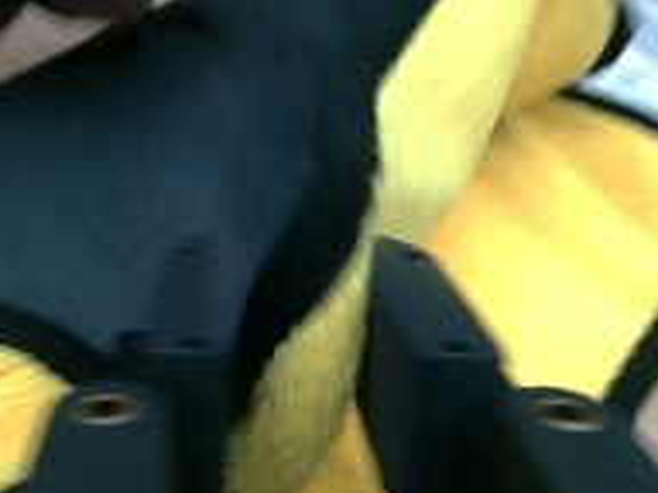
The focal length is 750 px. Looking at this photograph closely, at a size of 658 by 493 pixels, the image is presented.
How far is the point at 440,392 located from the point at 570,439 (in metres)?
0.01

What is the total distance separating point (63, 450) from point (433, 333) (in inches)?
1.50

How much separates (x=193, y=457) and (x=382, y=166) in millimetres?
64

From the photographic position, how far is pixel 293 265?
0.10 meters

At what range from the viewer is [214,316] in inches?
3.17

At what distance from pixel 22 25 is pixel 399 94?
18.1 cm

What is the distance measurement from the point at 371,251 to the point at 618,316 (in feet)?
0.41

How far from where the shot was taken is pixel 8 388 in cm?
8.9

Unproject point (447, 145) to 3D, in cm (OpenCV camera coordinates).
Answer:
(2.1, -1.8, 13.9)

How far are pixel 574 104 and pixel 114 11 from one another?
0.15m

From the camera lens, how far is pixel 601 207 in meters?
0.23

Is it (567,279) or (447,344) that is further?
(567,279)

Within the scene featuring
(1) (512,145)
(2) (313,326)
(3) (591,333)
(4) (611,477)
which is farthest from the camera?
(1) (512,145)

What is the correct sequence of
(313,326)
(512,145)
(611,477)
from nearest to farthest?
1. (611,477)
2. (313,326)
3. (512,145)

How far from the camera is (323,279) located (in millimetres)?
99

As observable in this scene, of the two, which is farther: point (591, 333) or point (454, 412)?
point (591, 333)

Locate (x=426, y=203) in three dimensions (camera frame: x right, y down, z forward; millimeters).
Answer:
(16, -7, 130)

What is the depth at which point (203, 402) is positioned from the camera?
0.07 meters

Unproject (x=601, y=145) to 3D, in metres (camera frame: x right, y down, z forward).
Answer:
(0.083, -0.031, 0.243)

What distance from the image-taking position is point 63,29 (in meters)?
0.26

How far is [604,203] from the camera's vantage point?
23.0cm

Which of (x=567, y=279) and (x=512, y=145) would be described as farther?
(x=512, y=145)

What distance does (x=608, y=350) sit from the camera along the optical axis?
196mm
